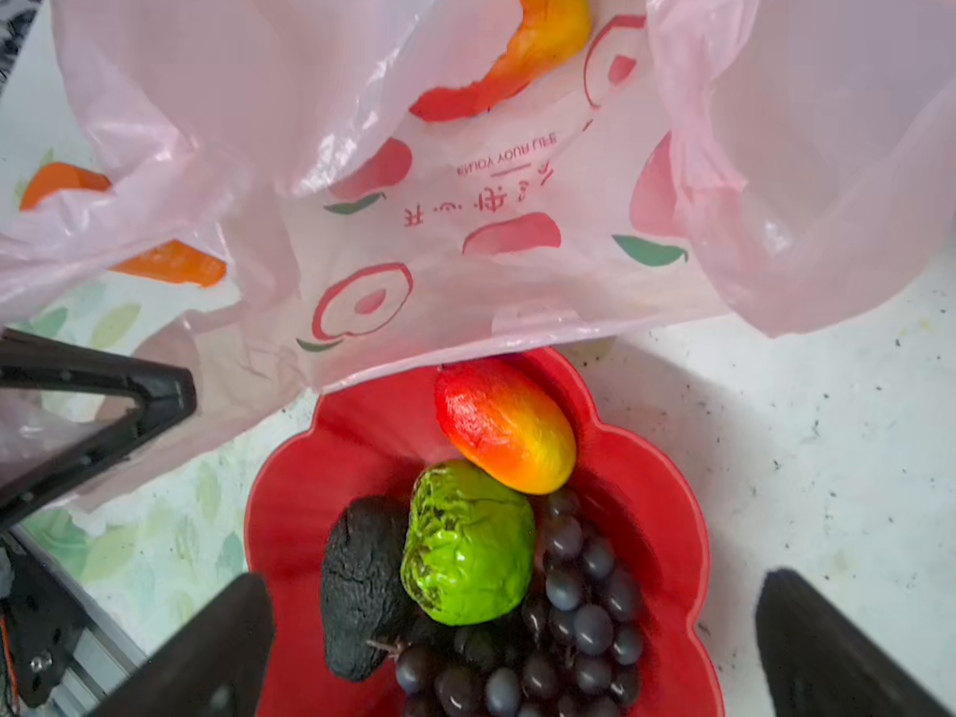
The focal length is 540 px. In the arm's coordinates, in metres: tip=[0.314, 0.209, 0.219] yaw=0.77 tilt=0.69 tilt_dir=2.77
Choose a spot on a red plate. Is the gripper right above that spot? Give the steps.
Red plate: pixel (660, 518)
Spot straight below the gripper: (627, 462)
Gap right in the image ≈ 0.015 m
Gap up in the image ≈ -0.024 m
Image right, in the arm's axes = (cos(yaw), sin(yaw)) = (cos(0.77), sin(0.77)) = (0.718, 0.696)
Image up, in the arm's axes = (-sin(yaw), cos(yaw)) = (-0.696, 0.718)
Move = gap right × image right + gap up × image up = 0.015 × (0.718, 0.696) + (-0.024) × (-0.696, 0.718) = (0.027, -0.007) m
Goal = tip + move = (0.314, 0.209) + (0.027, -0.007) = (0.341, 0.202) m
Length of the move = √(0.027² + (-0.007)²) = 0.028 m
Lined up (within 0.02 m)? 0.028 ≥ 0.02, so no
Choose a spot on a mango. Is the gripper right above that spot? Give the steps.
Mango: pixel (506, 425)
Spot straight below the gripper: (627, 462)
Gap right in the image ≈ -0.049 m
Gap up in the image ≈ 0.017 m
Image right, in the arm's axes = (cos(yaw), sin(yaw)) = (cos(0.77), sin(0.77)) = (0.718, 0.696)
Image up, in the arm's axes = (-sin(yaw), cos(yaw)) = (-0.696, 0.718)
Move = gap right × image right + gap up × image up = -0.049 × (0.718, 0.696) + 0.017 × (-0.696, 0.718) = (-0.047, -0.022) m
Goal = tip + move = (0.314, 0.209) + (-0.047, -0.022) = (0.267, 0.187) m
Length of the move = √((-0.047)² + (-0.022)²) = 0.052 m
Lined up (within 0.02 m)? 0.052 ≥ 0.02, so no
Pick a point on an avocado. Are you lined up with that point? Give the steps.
Avocado: pixel (363, 584)
Spot straight below the gripper: (627, 462)
Gap right in the image ≈ -0.133 m
Gap up in the image ≈ -0.060 m
Image right, in the arm's axes = (cos(yaw), sin(yaw)) = (cos(0.77), sin(0.77)) = (0.718, 0.696)
Image up, in the arm's axes = (-sin(yaw), cos(yaw)) = (-0.696, 0.718)
Move = gap right × image right + gap up × image up = -0.133 × (0.718, 0.696) + (-0.060) × (-0.696, 0.718) = (-0.054, -0.136) m
Goal = tip + move = (0.314, 0.209) + (-0.054, -0.136) = (0.260, 0.073) m
Length of the move = √((-0.054)² + (-0.136)²) = 0.146 m
Lined up (within 0.02 m)? 0.146 ≥ 0.02, so no
